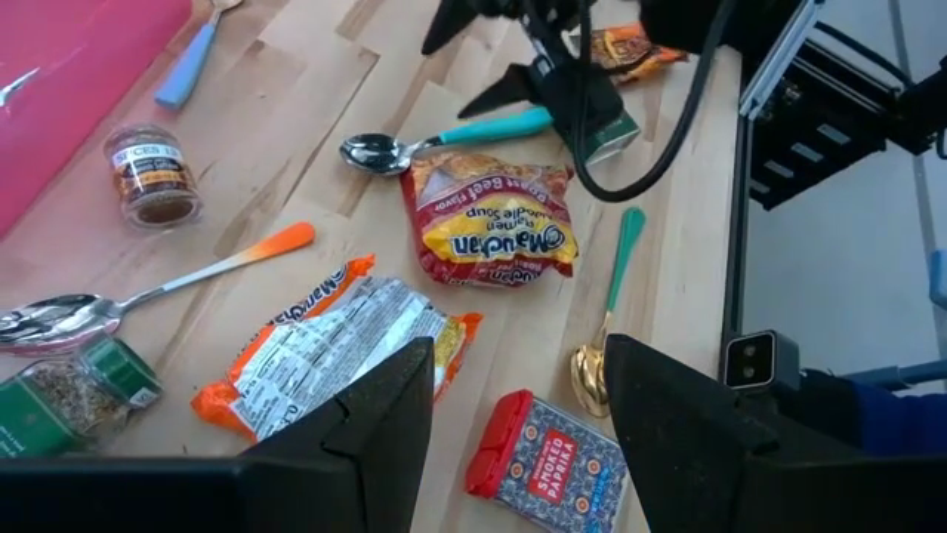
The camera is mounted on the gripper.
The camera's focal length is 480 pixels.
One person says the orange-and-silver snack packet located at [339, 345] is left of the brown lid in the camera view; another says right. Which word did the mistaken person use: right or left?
Left
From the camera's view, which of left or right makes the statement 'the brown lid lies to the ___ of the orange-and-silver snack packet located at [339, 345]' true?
Left
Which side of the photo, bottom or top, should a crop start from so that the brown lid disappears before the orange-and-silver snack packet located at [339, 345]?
Top
